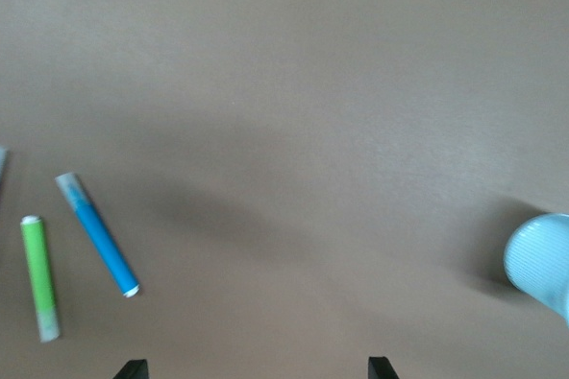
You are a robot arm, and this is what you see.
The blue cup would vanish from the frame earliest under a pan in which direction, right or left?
Left
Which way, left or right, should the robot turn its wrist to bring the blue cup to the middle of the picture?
Right
